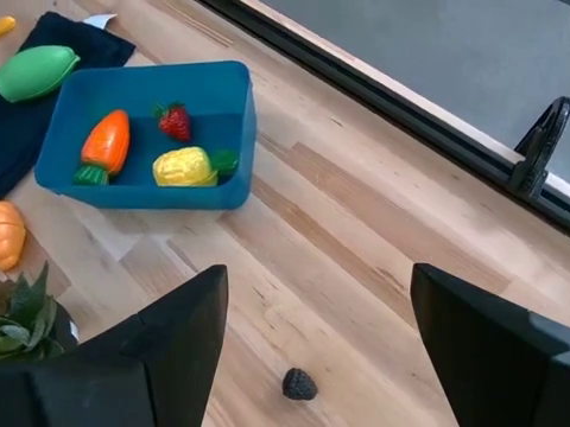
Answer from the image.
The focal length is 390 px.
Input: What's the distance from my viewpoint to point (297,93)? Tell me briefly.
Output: Estimated at 407 mm.
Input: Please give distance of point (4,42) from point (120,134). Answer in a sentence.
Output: I'd say 275 mm.
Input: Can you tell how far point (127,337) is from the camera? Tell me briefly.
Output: 66 mm, roughly.
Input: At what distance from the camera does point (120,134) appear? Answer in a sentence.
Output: Its depth is about 386 mm.
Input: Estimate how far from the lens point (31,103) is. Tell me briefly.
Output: Close to 439 mm.
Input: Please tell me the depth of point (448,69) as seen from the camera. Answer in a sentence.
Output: I'd say 1405 mm.
